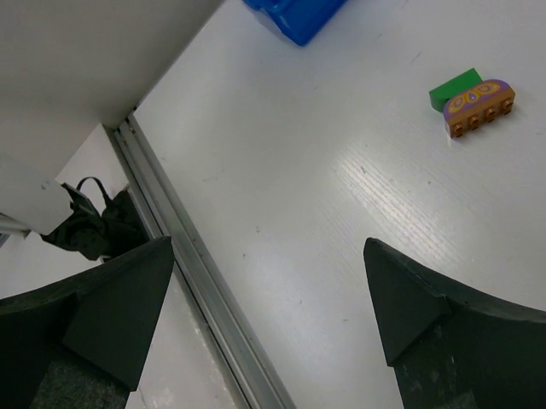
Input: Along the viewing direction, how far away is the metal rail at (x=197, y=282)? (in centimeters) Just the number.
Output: 49.0
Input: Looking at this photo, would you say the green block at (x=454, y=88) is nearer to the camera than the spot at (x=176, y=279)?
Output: yes
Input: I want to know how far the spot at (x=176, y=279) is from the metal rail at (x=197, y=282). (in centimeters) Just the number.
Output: 3.7
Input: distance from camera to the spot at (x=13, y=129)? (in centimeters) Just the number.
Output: 61.8
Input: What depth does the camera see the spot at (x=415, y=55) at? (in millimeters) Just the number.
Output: 409
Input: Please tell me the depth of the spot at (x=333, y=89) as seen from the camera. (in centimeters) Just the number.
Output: 45.4
